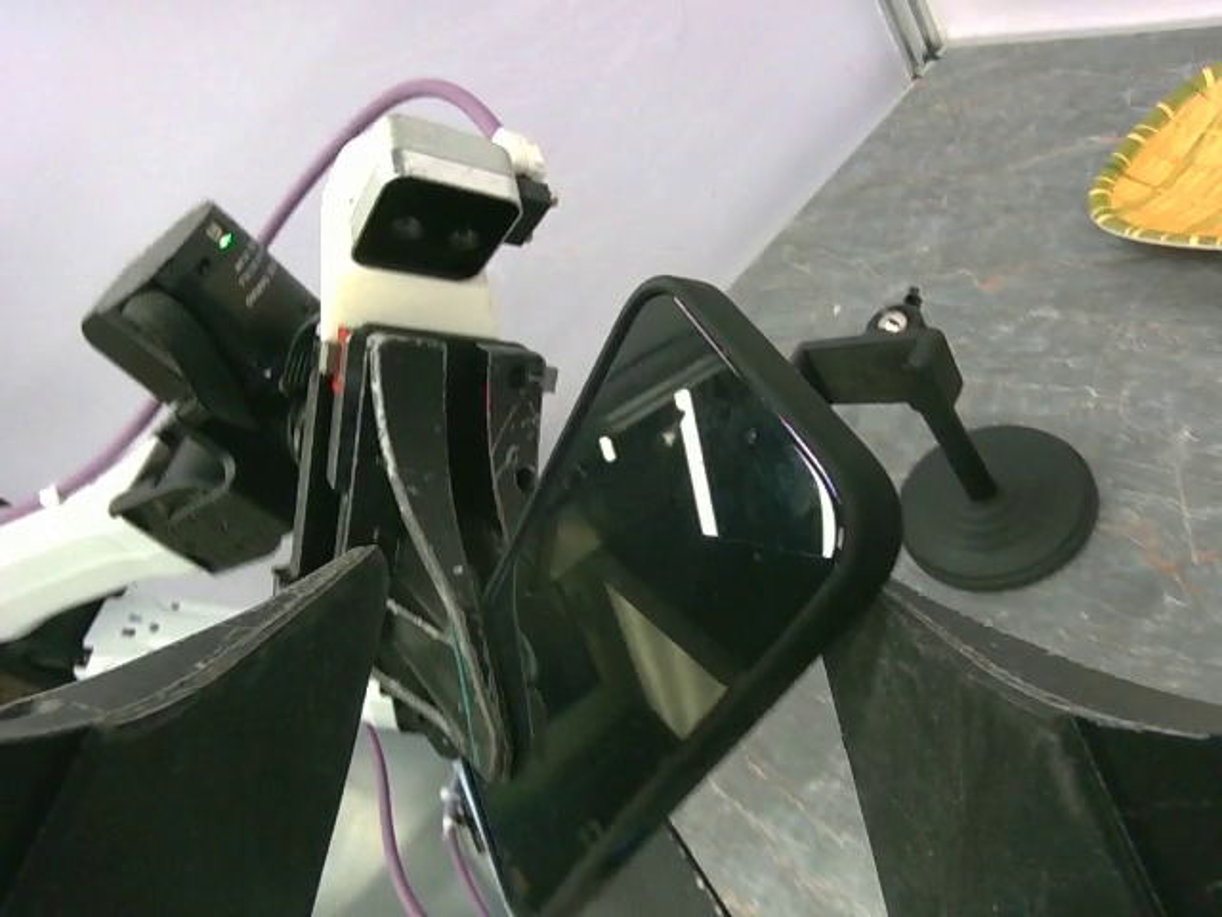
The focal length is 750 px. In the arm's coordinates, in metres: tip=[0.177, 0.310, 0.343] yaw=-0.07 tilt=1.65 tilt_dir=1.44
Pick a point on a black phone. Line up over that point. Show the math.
Black phone: at (711, 526)
Spot straight below the gripper: (611, 575)
Error right in the image ≈ 0.028 m
Error up in the image ≈ -0.009 m, ignoring height (the point only appears above the landing spot because of the viewpoint)
Image right, in the arm's axes = (cos(yaw), sin(yaw)) = (cos(-0.07), sin(-0.07)) = (0.998, -0.070)
Image up, in the arm's axes = (-sin(yaw), cos(yaw)) = (0.070, 0.998)
Move = error right × image right + error up × image up = 0.028 × (0.998, -0.070) + (-0.009) × (0.070, 0.998) = (0.027, -0.011) m
New position = tip + move = (0.177, 0.310) + (0.027, -0.011) = (0.204, 0.299) m
Length of the move = √(0.027² + (-0.011)²) = 0.029 m
Lined up to begin with (within 0.02 m)? 0.029 ≥ 0.02, so no
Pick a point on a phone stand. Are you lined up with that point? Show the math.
Phone stand: at (999, 505)
Spot straight below the gripper: (611, 575)
Error right in the image ≈ 0.068 m
Error up in the image ≈ 0.201 m
Image right, in the arm's axes = (cos(yaw), sin(yaw)) = (cos(-0.07), sin(-0.07)) = (0.998, -0.070)
Image up, in the arm's axes = (-sin(yaw), cos(yaw)) = (0.070, 0.998)
Move = error right × image right + error up × image up = 0.068 × (0.998, -0.070) + 0.201 × (0.070, 0.998) = (0.082, 0.196) m
New position = tip + move = (0.177, 0.310) + (0.082, 0.196) = (0.259, 0.506) m
Length of the move = √(0.082² + 0.196²) = 0.212 m
Lined up (within 0.02 m)? 0.212 ≥ 0.02, so no
